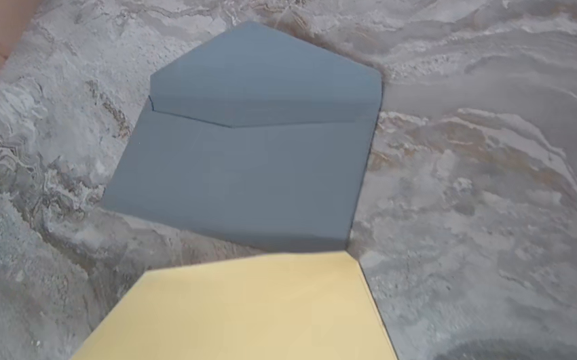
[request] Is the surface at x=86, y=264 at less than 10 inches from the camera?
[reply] No
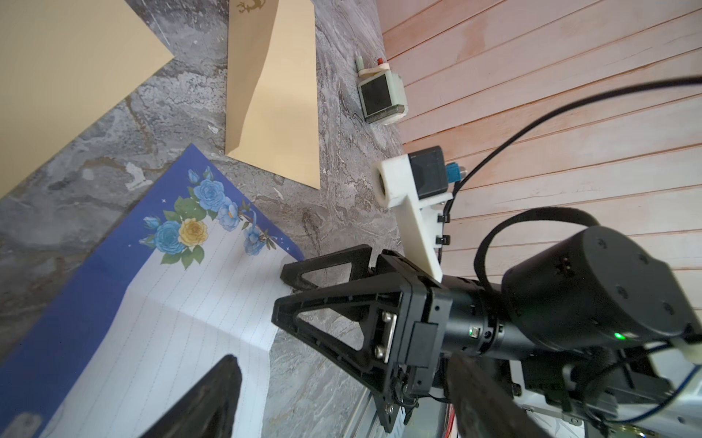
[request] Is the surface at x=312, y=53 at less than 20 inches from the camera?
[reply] Yes
